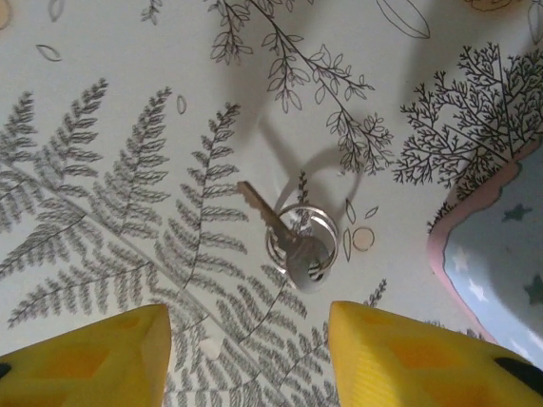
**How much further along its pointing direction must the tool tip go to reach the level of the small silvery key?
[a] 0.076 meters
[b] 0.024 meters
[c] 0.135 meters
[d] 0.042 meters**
b

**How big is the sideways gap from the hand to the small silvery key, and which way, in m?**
0.016 meters right.

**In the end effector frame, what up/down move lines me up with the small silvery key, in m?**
0.002 meters up.

